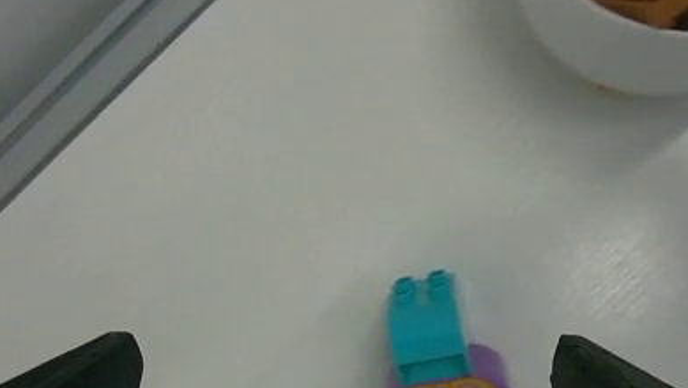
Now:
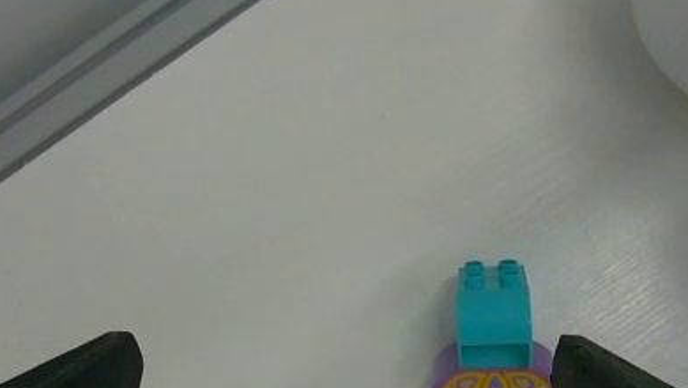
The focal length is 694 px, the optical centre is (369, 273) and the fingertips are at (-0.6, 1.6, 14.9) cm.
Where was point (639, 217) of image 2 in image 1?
[561, 205]
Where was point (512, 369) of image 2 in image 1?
[456, 378]
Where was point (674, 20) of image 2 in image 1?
[557, 11]
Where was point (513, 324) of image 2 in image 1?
[446, 336]
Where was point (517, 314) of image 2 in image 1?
[448, 325]
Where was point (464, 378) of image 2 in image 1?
out of view
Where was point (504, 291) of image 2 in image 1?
[434, 304]
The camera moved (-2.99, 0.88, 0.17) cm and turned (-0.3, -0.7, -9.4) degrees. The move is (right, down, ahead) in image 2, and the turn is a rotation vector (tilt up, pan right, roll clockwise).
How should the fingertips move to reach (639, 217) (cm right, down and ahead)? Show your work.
Same point in image 1: (561, 205)
Lens distortion: small
Corrected for the turn = (561, 205) rotated by (0.3, 0.7, 9.4) degrees = (579, 234)
Parallax in x = 579 − 639 = -60 px
Pixels from centre = 579 − 369 = 210 px
Depth = (focal length × move right − pixels from centre × move ahead) ÷ parallax = (694 × (-2.99) − 210 × 0.17) ÷ (-60) = (-2075.06 − 35.7) ÷ (-60) = -2110.76 ÷ (-60) = 35.2 cm
Right of the camera = (x − centre x) × depth ÷ focal length = (639 − 369) × 35.2 ÷ 694 = 13.7 cm
Down from the camera = (y − centre y) × depth ÷ focal length = (217 − 273) × 35.2 ÷ 694 = -2.8 cm
Offset = (right, down, depth) − fingertips = (13.7, -2.8, 35.2) − (-0.6, 1.6, 14.9) = (14.3, -4.4, 20.3) cm
If I closed now, would that point be between the fingertips? no
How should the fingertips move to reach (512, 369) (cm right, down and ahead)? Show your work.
Same point in image 1: (456, 378)
Lens distortion: small
Corrected for the turn = (456, 378) rotated by (0.3, 0.7, 9.4) degrees = (446, 388)
Parallax in x = 446 − 512 = -66 px
Pixels from centre = 446 − 369 = 77 px
Depth = (focal length × move right − pixels from centre × move ahead) ÷ parallax = (694 × (-2.99) − 77 × 0.17) ÷ (-66) = (-2075.06 − 13.09) ÷ (-66) = -2088.15 ÷ (-66) = 31.6 cm
Right of the camera = (x − centre x) × depth ÷ focal length = (512 − 369) × 31.6 ÷ 694 = 6.5 cm
Down from the camera = (y − centre y) × depth ÷ focal length = (369 − 273) × 31.6 ÷ 694 = 4.4 cm
Offset = (right, down, depth) − fingertips = (6.5, 4.4, 31.6) − (-0.6, 1.6, 14.9) = (7.1, 2.8, 16.7) cm
If I closed now, would that point be between the fingertips? no
